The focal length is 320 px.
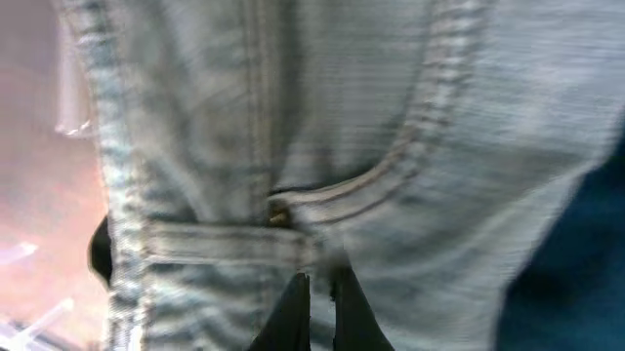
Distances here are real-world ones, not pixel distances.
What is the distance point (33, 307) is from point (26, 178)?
0.165 metres

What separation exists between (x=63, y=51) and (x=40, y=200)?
15.2cm

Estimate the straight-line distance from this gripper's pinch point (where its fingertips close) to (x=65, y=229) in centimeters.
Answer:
32.3

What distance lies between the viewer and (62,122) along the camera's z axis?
0.890 ft

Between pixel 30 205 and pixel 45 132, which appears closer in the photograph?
pixel 45 132

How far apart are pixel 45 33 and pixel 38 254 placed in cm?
22.7

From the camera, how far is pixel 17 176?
1.004 feet

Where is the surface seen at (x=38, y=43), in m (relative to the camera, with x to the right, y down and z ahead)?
(-0.220, -0.107, 0.255)

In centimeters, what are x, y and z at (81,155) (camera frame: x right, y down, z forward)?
(-20.1, -1.7, 27.7)

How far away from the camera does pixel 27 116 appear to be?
0.920 feet

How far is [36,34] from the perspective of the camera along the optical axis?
0.829ft

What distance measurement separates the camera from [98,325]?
0.340 m

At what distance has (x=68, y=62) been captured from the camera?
0.822ft

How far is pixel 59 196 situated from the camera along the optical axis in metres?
0.299

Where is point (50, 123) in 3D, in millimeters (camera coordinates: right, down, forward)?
(-228, -45, 276)

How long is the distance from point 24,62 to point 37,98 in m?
0.030

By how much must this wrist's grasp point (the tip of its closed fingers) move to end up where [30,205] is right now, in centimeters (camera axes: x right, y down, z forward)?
(-27.8, -0.4, 21.8)

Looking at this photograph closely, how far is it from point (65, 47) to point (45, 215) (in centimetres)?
17.1

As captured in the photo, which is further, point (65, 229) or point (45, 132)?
point (65, 229)

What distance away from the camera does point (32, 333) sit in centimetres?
37.5

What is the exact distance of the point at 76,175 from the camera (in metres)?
0.285

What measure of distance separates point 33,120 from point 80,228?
10.7cm
